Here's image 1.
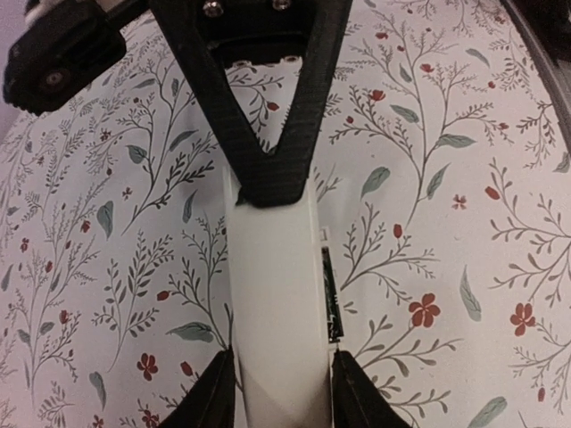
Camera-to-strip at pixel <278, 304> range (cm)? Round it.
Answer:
9 cm
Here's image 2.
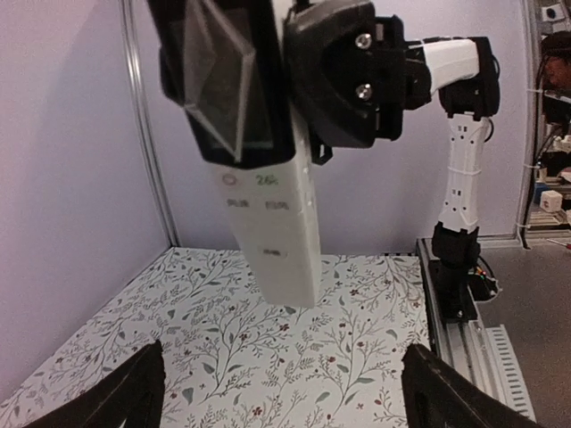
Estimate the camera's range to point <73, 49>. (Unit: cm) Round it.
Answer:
55 cm
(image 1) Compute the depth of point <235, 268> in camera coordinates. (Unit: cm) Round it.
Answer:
9 cm
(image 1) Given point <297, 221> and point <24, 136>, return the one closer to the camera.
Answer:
Point <297, 221>
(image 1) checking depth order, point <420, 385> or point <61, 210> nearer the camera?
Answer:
Point <420, 385>
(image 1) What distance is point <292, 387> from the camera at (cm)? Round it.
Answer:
8 cm
